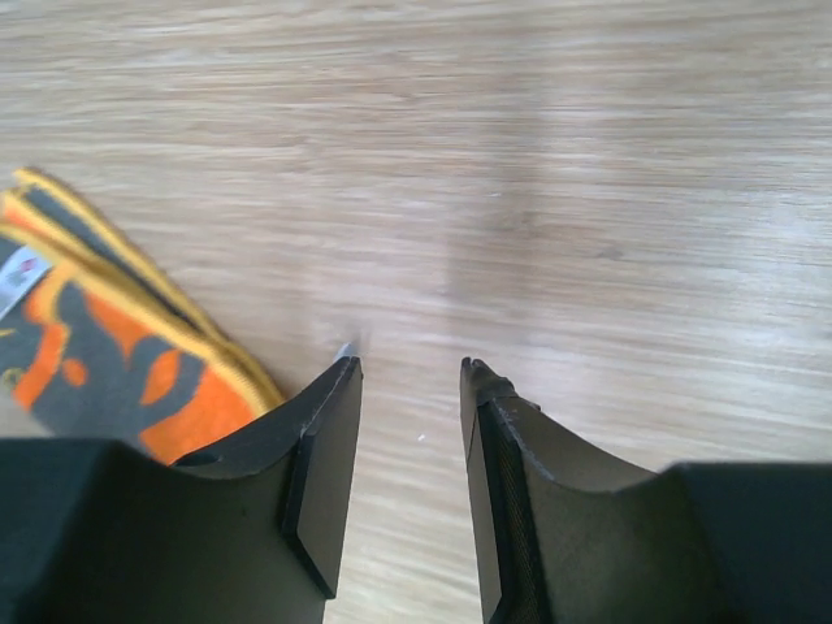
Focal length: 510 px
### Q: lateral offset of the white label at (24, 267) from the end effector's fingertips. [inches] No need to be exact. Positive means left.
+10

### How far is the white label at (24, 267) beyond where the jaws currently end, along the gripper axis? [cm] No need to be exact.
14

